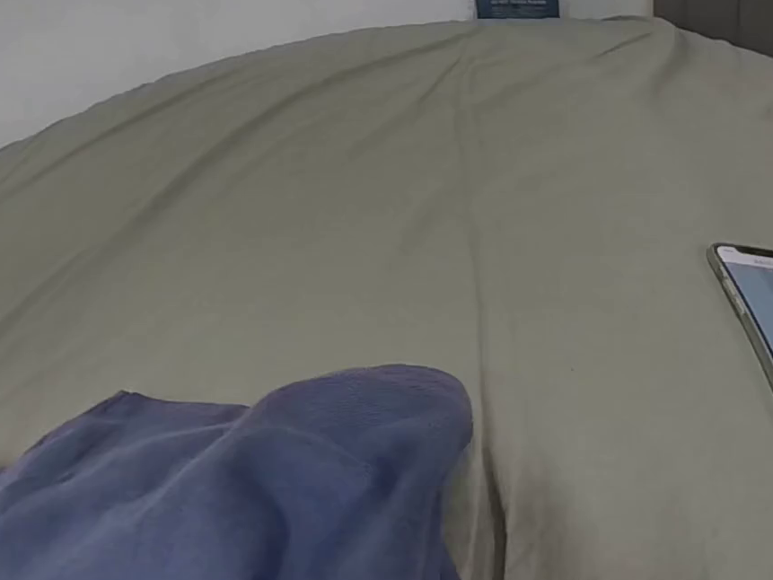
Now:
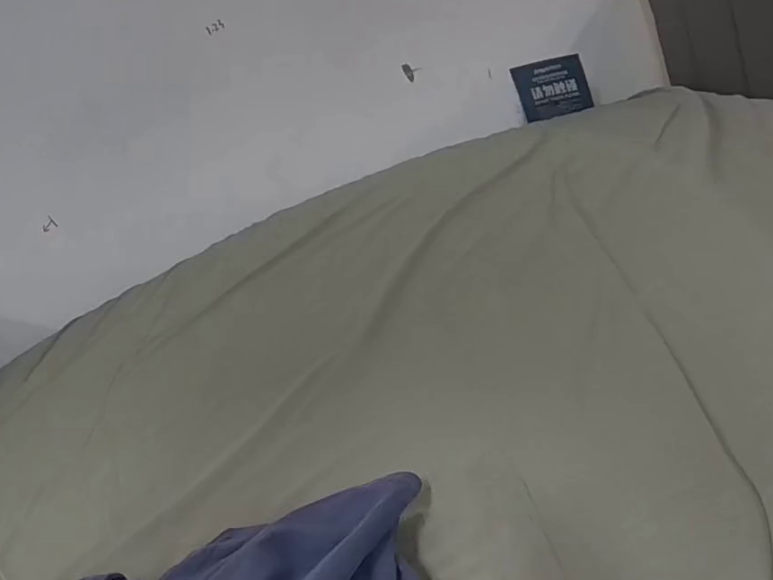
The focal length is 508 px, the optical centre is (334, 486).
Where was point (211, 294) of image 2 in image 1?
[50, 159]
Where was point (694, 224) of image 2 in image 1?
[592, 139]
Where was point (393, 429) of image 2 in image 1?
[86, 345]
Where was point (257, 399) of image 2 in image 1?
[6, 289]
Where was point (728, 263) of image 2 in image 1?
[616, 191]
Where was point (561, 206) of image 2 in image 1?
[437, 94]
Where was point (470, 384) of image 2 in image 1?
[189, 296]
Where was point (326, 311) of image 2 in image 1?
[119, 188]
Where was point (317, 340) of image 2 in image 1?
[90, 222]
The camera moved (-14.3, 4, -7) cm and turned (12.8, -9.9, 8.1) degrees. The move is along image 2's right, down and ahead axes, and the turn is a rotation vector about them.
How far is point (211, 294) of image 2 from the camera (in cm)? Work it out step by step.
Same point in image 1: (50, 159)
Lens distortion: too large to triangulate
Depth ≈ 75.7 cm
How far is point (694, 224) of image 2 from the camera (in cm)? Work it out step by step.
Same point in image 1: (592, 139)
Lens distortion: too large to triangulate
Depth ≈ 36.6 cm
